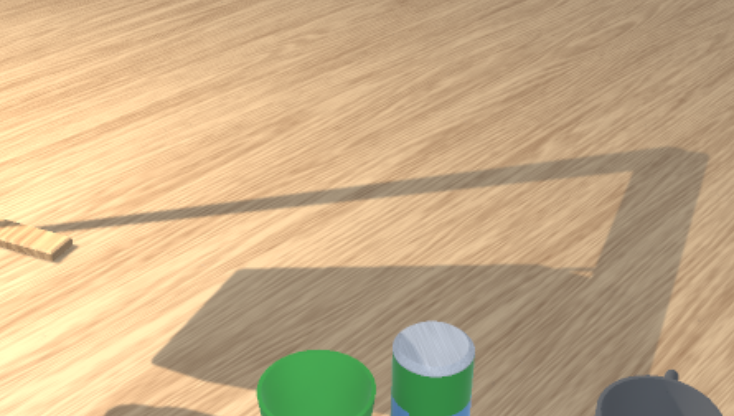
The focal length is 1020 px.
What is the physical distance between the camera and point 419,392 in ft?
2.119

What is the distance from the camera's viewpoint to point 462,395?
0.655 m

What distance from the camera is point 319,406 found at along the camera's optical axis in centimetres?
72.2

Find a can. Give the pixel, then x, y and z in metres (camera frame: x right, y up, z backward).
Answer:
[428, 410], at (0.039, -0.128, -0.652)

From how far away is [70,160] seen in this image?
111.8cm

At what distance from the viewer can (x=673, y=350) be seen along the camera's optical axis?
858 mm

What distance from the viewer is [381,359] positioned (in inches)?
33.35
